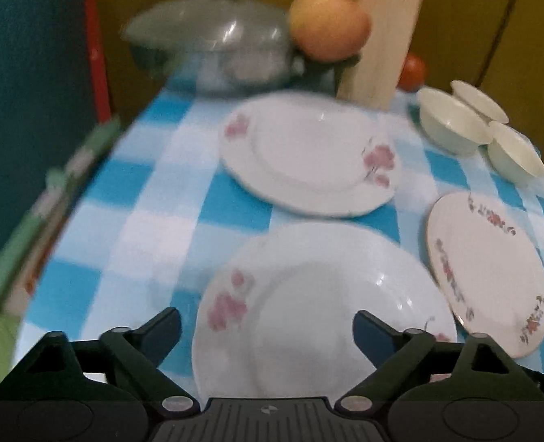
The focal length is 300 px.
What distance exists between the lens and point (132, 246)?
0.210 metres

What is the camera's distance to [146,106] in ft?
2.080

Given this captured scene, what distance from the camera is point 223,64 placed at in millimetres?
276

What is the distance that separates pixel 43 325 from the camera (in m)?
0.162

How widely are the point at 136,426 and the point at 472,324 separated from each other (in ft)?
0.768

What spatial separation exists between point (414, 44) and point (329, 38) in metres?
0.297

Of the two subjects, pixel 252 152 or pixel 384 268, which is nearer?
pixel 384 268

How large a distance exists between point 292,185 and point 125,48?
53.6cm

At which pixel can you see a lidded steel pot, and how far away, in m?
(212, 50), 0.255 m

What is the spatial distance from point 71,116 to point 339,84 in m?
0.637

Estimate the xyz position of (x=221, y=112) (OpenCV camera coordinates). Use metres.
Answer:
(-0.056, -0.122, 0.320)

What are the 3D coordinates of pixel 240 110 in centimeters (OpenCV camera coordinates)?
(-3.3, -11.6, 29.9)

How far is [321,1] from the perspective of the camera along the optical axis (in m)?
0.215

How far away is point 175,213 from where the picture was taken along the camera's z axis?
0.761ft

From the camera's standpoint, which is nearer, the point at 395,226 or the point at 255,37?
the point at 395,226

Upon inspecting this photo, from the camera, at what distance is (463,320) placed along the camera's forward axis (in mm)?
186

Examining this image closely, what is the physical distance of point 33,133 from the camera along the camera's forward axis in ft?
1.578

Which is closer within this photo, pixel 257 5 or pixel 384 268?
pixel 384 268
